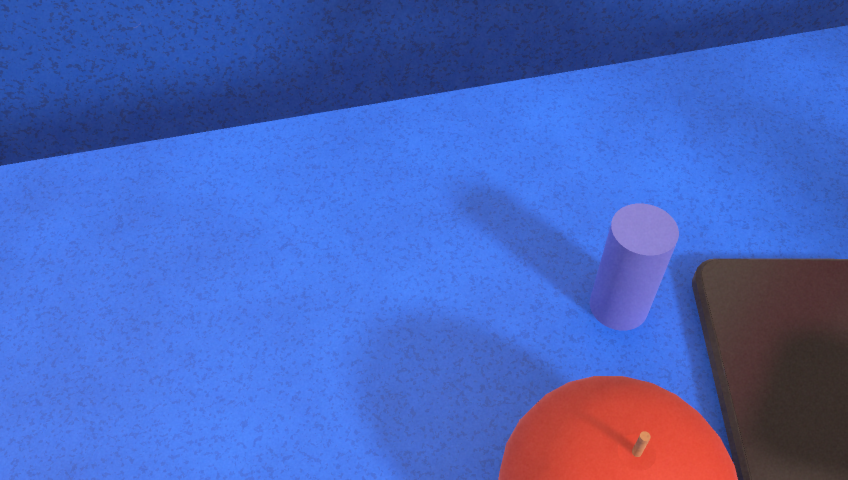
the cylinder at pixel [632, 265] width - 0.021 metres
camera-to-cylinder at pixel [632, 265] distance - 0.250 metres
